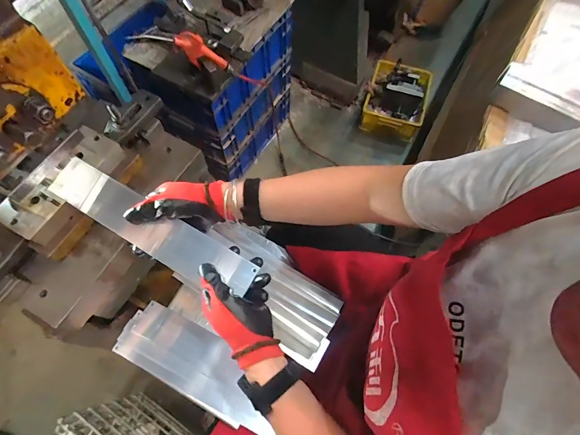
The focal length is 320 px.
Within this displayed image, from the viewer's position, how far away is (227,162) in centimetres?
115.8

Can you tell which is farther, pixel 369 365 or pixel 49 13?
pixel 49 13

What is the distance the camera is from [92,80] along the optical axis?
1.135 m

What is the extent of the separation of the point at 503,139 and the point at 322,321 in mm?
553

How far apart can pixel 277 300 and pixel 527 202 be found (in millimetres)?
436

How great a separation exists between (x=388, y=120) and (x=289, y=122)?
445 mm

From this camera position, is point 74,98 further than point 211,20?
No

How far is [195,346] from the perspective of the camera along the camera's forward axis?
1.916ft

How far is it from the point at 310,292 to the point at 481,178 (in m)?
0.374

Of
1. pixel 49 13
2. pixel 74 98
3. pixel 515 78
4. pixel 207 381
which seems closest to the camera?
pixel 74 98

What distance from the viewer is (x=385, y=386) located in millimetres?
298

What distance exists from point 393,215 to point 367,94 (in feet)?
3.720

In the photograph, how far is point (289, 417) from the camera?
0.345 meters

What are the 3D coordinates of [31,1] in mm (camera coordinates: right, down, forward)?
(-1145, -954, 1403)

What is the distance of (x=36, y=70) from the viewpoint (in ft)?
1.035

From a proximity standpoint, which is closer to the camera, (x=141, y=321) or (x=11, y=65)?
(x=11, y=65)

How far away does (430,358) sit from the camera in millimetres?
254

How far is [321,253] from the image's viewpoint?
0.575 metres

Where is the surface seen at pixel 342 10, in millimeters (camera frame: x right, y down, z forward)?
(190, -748, 1145)

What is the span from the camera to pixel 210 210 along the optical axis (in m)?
0.433

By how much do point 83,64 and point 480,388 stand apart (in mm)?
1367

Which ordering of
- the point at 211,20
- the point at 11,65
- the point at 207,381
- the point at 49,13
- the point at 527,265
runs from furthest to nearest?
1. the point at 49,13
2. the point at 211,20
3. the point at 207,381
4. the point at 11,65
5. the point at 527,265

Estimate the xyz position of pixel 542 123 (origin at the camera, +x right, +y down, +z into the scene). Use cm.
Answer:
(53.0, -19.7, 66.4)
